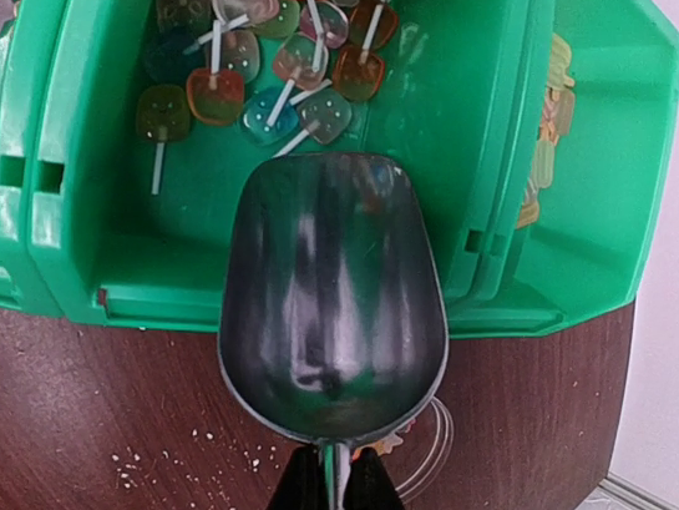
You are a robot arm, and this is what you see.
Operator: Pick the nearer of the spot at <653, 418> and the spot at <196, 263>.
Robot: the spot at <196, 263>
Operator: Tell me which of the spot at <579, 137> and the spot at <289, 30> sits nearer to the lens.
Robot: the spot at <289, 30>
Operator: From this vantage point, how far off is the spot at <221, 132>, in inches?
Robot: 6.1 inches
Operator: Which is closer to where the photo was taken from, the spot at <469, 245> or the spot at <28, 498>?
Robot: the spot at <469, 245>
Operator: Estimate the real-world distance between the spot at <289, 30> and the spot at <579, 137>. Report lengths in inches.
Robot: 6.5 inches
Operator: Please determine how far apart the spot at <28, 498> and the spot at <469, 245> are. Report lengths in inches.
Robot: 11.4 inches
